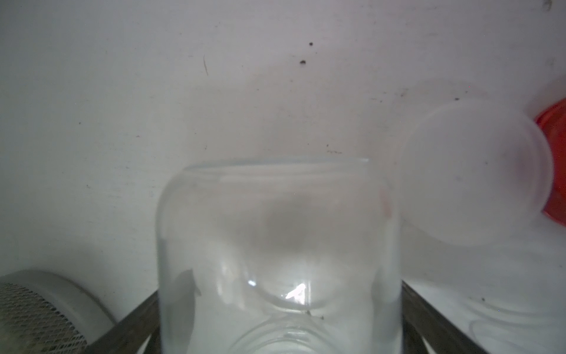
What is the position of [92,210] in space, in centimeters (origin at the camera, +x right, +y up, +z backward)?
(-14.1, -2.4, -14.4)

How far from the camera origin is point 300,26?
0.12m

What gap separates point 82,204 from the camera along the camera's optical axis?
0.478 ft

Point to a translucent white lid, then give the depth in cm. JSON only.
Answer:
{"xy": [478, 171], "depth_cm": 10.5}

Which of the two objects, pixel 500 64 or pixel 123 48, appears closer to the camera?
pixel 500 64

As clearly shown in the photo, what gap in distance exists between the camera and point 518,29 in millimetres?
103

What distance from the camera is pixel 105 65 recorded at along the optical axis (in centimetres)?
14.0

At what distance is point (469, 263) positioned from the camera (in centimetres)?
10.9

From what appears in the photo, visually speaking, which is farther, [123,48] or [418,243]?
[123,48]

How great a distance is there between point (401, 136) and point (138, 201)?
17.4 centimetres

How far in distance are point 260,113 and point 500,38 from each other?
13.4cm

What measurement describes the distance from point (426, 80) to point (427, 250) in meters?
0.09

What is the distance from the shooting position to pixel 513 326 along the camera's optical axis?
0.352 ft

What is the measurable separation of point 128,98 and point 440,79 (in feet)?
0.65

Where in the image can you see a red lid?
(560, 162)

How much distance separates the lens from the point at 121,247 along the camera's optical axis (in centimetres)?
14.2

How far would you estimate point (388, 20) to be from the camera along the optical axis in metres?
0.11

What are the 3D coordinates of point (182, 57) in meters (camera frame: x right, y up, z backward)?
(-0.068, 0.073, -0.131)
